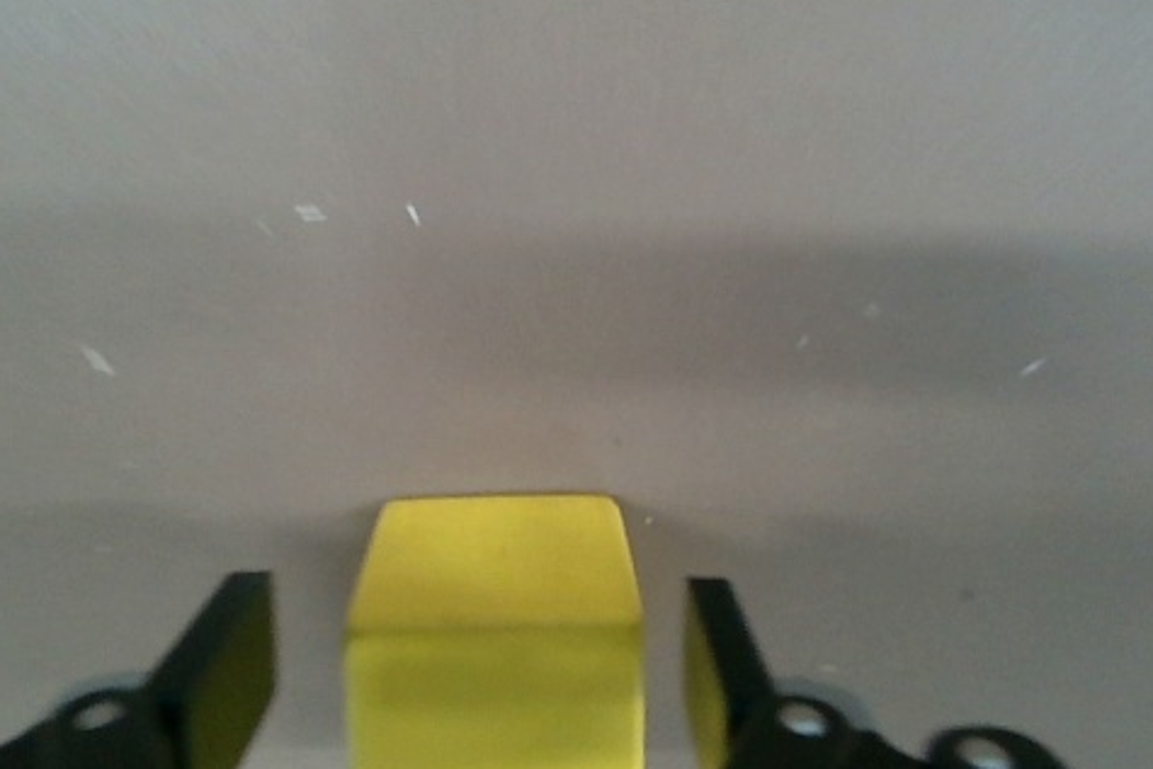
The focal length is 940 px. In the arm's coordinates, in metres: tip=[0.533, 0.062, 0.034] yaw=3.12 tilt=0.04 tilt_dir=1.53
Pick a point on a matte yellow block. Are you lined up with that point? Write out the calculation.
Matte yellow block: at (496, 627)
Where the gripper would land: (485, 619)
Gap right in the picture ≈ 0.003 m
Gap up in the picture ≈ 0.006 m
Picture right, in the arm's axes = (cos(yaw), sin(yaw)) = (cos(3.12), sin(3.12)) = (-1.000, 0.022)
Picture up, in the arm's axes = (-sin(yaw), cos(yaw)) = (-0.022, -1.000)
Move = gap right * picture right + gap up * picture up = 0.003 * (-1.000, 0.022) + 0.006 * (-0.022, -1.000) = (-0.003, -0.006) m
Target = tip + move = (0.533, 0.062) + (-0.003, -0.006) = (0.530, 0.056) m
Distance to move = sqrt((-0.003)^2 + (-0.006)^2) = 0.007 m
Lined up (within 0.02 m)? 0.007 < 0.02, so yes
